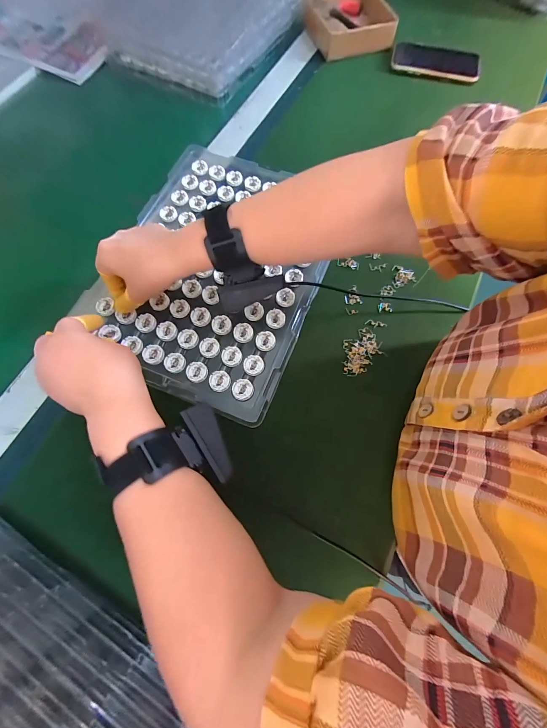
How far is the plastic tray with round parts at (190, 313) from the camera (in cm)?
37.2
